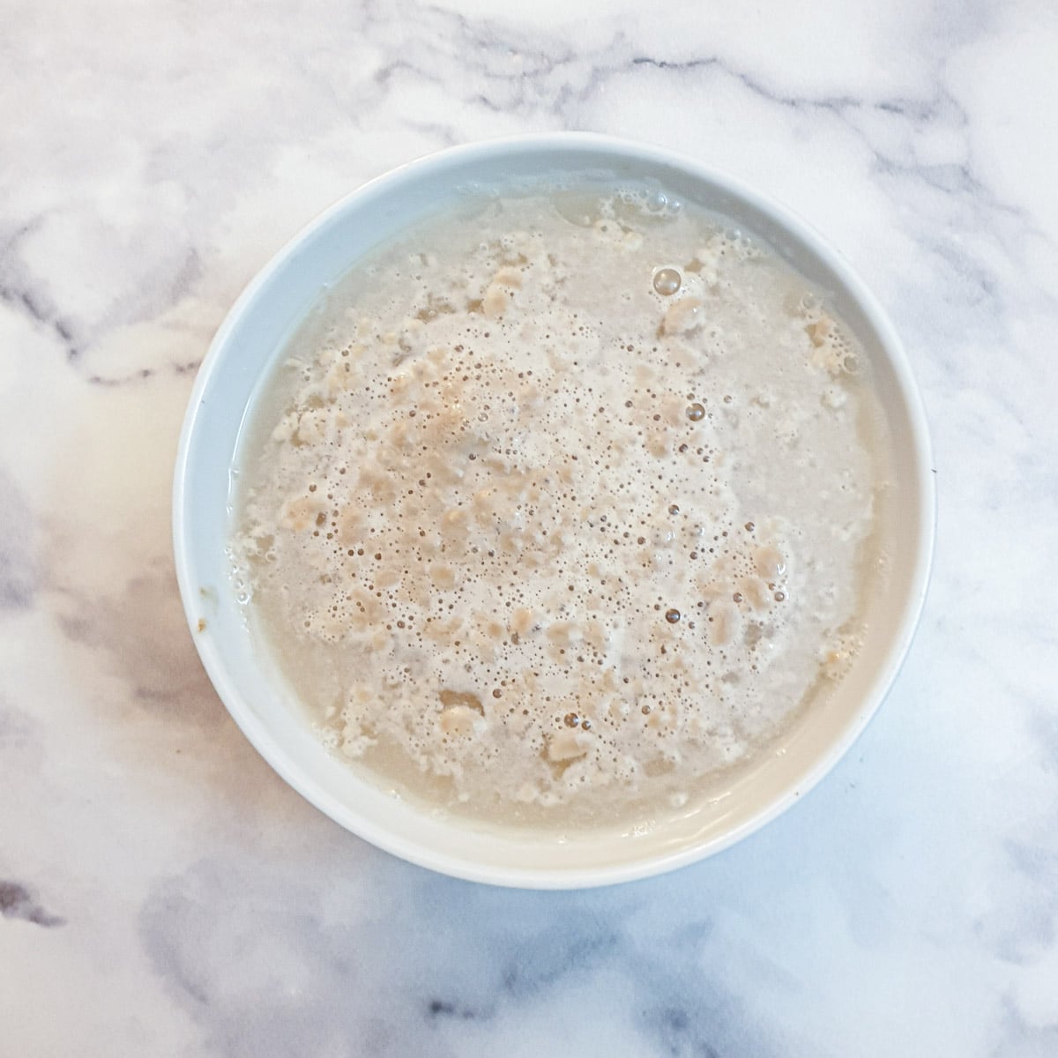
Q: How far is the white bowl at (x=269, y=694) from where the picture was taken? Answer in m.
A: approx. 0.309 m
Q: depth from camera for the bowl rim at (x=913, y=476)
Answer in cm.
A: approx. 29.5 cm
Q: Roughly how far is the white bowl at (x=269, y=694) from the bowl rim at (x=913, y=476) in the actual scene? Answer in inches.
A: approx. 5.6 in
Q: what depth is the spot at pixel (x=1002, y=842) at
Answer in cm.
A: approx. 32.6 cm
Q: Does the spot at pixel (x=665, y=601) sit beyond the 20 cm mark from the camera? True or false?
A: true
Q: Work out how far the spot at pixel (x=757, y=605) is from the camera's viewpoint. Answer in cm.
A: approx. 30.5 cm
